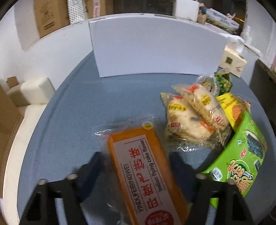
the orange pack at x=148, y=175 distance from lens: 89 mm.
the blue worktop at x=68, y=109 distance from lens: 164 mm.
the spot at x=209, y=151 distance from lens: 120 mm.
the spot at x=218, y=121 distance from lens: 111 mm.
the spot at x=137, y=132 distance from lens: 116 mm.
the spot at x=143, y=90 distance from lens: 191 mm.
